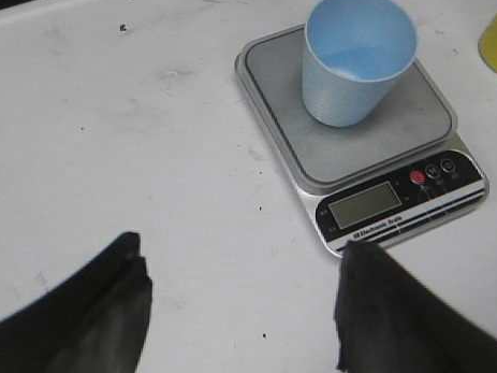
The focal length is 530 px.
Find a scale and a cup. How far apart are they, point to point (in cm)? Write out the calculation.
Scale: at (384, 178), depth ≈ 41.4 cm
Cup: at (360, 37), depth ≈ 38.8 cm
Gap across the image ≈ 10.8 cm
Depth gap = 41.4 - 38.8 = 2.6 cm
Total distance = sqrt(gap across the image^2 + depth gap^2) = sqrt(10.8^2 + 2.6^2) = 11.1 cm
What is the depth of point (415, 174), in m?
0.418
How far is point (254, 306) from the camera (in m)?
0.386
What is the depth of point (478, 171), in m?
0.424
